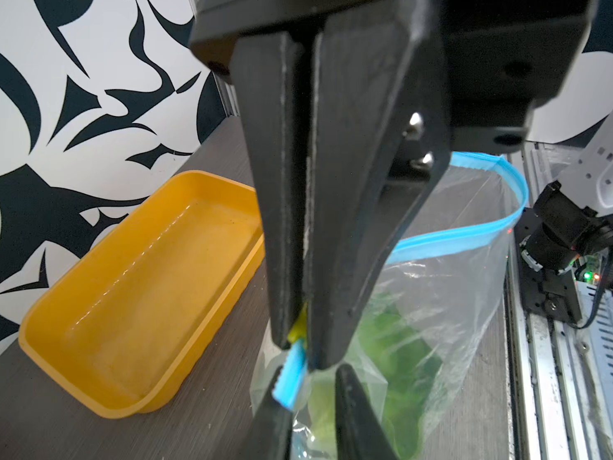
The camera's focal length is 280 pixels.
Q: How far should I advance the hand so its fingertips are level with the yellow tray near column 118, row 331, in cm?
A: The yellow tray near column 118, row 331: 24.5 centimeters.
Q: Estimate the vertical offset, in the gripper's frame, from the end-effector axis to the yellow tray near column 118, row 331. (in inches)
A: Move 9.4 inches down.
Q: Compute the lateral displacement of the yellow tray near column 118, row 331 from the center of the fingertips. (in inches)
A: Estimate: 11.5 inches left.
